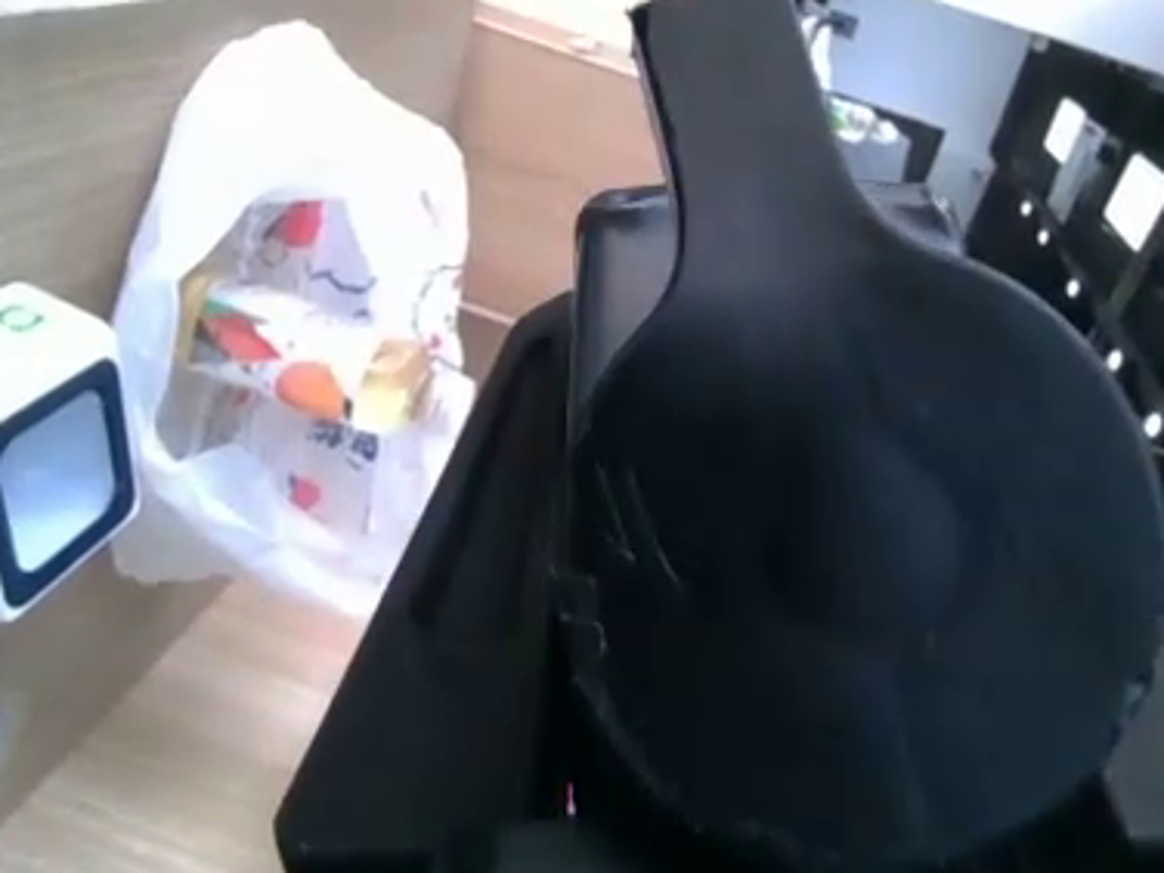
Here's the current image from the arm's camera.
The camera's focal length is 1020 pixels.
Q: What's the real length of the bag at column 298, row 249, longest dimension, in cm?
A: I'd put the bag at column 298, row 249 at 33.8 centimeters.
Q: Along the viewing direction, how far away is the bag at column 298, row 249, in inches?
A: Depth: 25.2 inches.
